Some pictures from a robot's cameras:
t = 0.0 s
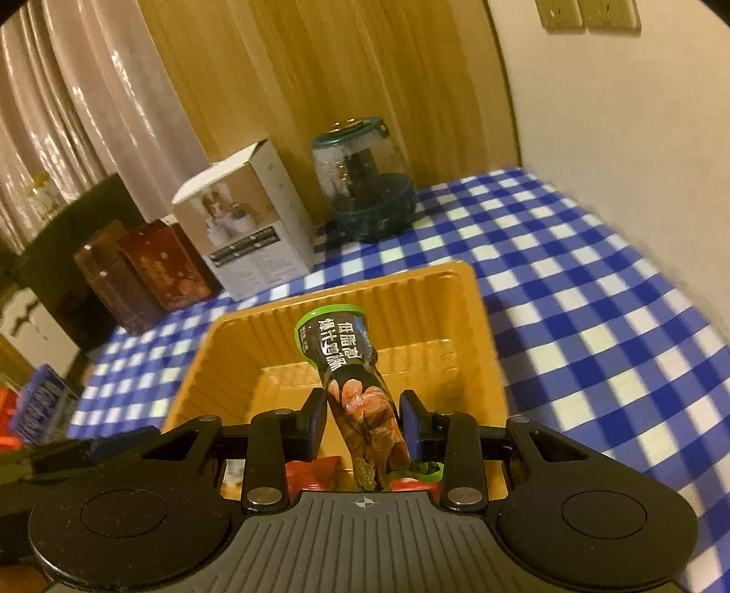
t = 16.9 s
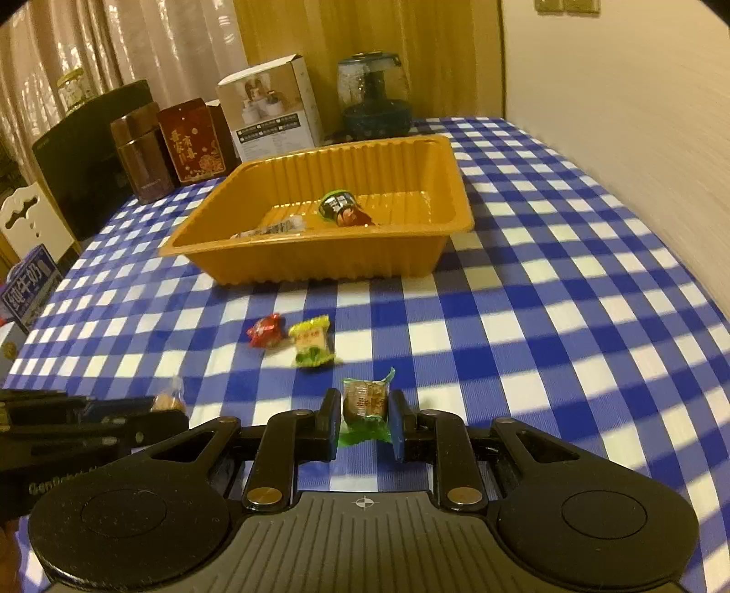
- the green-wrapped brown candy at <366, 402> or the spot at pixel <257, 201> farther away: the spot at pixel <257, 201>
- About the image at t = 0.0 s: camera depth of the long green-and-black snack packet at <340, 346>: 0.162 m
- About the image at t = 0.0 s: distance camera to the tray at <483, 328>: 0.223 m
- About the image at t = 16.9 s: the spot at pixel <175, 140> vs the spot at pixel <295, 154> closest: the spot at pixel <295, 154>
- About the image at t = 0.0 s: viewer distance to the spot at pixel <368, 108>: 0.455 m
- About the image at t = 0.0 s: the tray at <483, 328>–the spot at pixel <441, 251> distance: 0.212 m
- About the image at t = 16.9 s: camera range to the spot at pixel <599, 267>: 0.260 m
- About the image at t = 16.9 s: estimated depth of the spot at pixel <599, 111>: 0.315 m
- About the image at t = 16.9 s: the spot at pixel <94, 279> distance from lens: 0.393 m
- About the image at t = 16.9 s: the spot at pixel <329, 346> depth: 0.248 m
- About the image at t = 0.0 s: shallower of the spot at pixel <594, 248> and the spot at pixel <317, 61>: the spot at pixel <594, 248>
